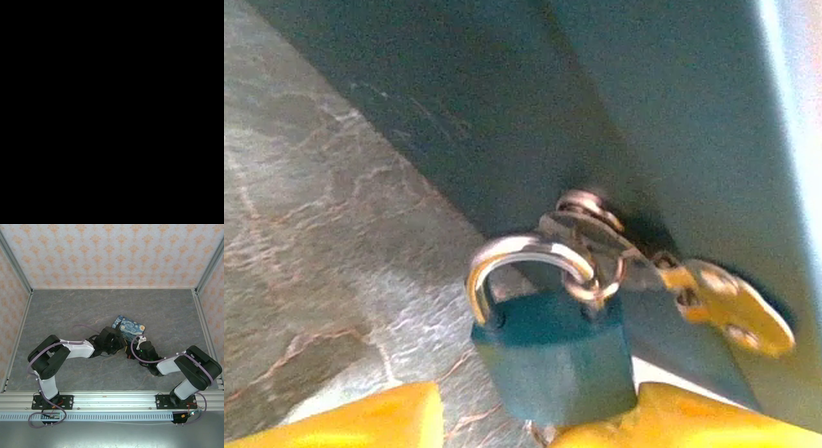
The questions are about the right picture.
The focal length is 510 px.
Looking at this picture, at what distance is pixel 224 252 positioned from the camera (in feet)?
0.260

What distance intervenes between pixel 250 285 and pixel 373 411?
29 millimetres

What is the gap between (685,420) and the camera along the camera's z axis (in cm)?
7.5

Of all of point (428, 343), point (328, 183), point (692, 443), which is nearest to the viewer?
point (692, 443)

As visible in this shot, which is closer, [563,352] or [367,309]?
[563,352]

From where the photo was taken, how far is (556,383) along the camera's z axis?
7.7 cm

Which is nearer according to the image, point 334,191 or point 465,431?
point 334,191

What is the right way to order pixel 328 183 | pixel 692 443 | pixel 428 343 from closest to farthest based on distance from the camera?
pixel 692 443, pixel 328 183, pixel 428 343

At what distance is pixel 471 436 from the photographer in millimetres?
131

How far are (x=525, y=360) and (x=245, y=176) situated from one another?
5.2 centimetres

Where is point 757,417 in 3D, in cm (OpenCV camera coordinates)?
(3.5, 2.9, 7.5)

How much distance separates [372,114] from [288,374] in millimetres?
49

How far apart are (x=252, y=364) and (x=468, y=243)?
4.8 centimetres

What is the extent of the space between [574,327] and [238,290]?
0.054 meters

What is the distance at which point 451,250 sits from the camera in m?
0.112

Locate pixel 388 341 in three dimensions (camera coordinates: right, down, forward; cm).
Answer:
(-2.8, 2.4, 10.6)

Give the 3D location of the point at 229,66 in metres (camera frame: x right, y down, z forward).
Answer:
(-0.043, -0.023, 0.074)

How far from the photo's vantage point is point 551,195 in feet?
0.227

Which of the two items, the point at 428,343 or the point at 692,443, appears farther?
the point at 428,343

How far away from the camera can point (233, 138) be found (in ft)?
0.251

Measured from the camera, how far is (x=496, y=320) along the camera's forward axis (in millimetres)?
77

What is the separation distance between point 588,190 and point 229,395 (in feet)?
0.229

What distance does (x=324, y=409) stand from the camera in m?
0.098
